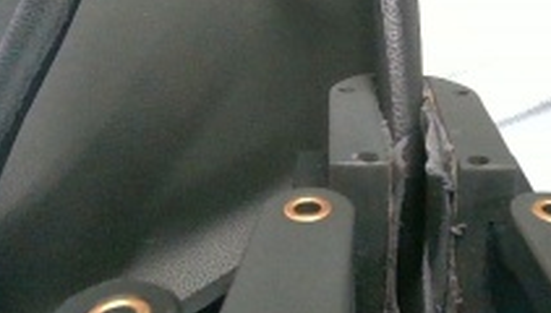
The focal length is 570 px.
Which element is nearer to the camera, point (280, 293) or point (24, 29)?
point (280, 293)

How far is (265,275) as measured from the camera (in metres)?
0.07

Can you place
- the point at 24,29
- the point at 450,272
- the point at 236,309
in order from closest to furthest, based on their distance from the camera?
the point at 236,309 → the point at 450,272 → the point at 24,29

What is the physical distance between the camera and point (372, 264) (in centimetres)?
8.4

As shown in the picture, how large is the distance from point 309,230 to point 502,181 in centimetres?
2.9

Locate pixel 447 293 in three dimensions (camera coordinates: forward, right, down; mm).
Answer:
(84, 26, 21)

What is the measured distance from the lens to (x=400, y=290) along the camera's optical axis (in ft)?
0.30

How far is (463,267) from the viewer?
0.267 ft

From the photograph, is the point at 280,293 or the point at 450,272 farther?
the point at 450,272

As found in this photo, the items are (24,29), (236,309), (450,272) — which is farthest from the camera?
(24,29)

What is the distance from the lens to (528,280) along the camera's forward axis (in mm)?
65

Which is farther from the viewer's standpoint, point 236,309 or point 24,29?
point 24,29

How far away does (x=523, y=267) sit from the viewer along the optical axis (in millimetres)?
66

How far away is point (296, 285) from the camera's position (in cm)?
6.3

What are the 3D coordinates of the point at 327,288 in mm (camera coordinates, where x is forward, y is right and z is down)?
(63, 6, 14)

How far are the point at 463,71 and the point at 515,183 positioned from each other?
142 mm

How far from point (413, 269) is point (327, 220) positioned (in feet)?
0.08

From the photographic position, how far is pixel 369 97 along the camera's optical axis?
10.2 centimetres

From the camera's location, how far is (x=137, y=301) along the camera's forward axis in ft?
0.22

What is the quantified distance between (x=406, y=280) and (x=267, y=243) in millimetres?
31

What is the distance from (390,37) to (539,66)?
0.14 metres

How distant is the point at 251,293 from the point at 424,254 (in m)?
0.04

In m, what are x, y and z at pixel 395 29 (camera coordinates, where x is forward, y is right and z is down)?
(0.100, 0.022, -0.023)
